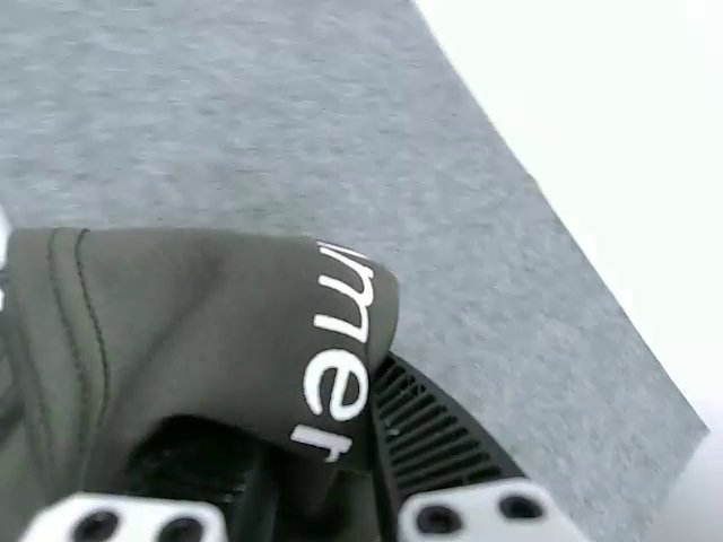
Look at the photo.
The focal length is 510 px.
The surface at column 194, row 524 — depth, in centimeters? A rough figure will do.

about 7 cm

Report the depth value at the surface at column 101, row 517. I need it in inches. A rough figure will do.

about 3 in

